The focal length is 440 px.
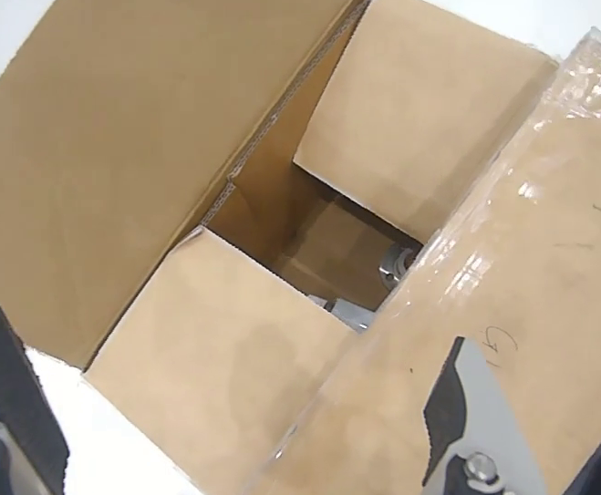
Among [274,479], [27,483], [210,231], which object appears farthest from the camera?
[210,231]

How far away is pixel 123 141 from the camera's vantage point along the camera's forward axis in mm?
230

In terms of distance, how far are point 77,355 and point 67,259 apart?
5.8 centimetres

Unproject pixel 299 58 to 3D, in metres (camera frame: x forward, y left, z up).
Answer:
(0.275, 0.001, 0.109)

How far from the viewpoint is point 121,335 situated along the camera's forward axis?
0.24m

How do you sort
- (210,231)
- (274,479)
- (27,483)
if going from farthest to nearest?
1. (210,231)
2. (274,479)
3. (27,483)

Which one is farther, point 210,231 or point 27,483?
point 210,231

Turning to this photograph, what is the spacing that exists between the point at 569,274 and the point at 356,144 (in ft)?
0.49

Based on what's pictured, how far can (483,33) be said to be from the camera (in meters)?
0.28

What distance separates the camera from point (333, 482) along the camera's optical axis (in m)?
0.20

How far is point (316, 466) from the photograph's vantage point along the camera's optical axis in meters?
0.20

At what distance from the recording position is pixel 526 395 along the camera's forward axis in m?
0.21

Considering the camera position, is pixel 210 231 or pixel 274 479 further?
pixel 210 231

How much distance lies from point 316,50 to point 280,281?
140 mm

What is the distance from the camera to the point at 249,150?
27.6 cm

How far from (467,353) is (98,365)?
20.8cm

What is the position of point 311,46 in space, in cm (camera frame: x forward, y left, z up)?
(27.7, -0.5, 11.6)

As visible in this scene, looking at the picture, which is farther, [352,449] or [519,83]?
[519,83]

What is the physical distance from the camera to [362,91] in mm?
305

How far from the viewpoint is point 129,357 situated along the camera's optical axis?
240mm

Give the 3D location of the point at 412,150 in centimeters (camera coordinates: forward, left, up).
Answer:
(29.7, -6.9, 5.9)

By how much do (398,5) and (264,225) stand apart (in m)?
0.17

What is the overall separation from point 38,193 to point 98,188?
0.03 m
